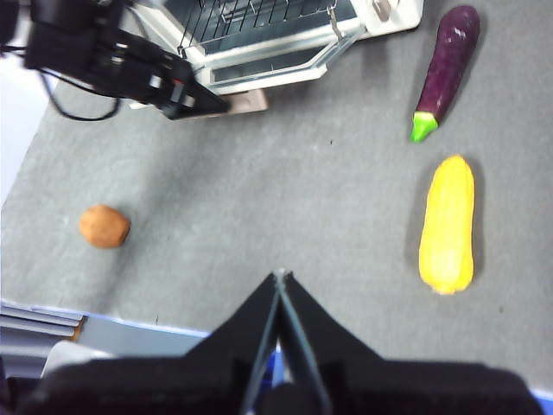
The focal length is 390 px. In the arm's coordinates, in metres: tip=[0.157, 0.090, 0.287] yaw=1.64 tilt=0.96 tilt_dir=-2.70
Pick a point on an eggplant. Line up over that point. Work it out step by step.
Eggplant: pixel (460, 23)
Spot straight below the gripper: (423, 368)
Error right in the picture ≈ 0.101 m
Error up in the picture ≈ 0.338 m
Picture right, in the arm's axes = (cos(yaw), sin(yaw)) = (cos(1.64), sin(1.64)) = (-0.069, 0.998)
Picture up, in the arm's axes = (-sin(yaw), cos(yaw)) = (-0.998, -0.069)
Move = error right × picture right + error up × picture up = 0.101 × (-0.069, 0.998) + 0.338 × (-0.998, -0.069) = (-0.344, 0.077) m
Target = tip + move = (0.157, 0.090) + (-0.344, 0.077) = (-0.187, 0.167) m
Distance to move = √((-0.344)² + 0.077²) = 0.353 m
Lined up before moving (within 0.02 m)? 0.353 ≥ 0.02, so no
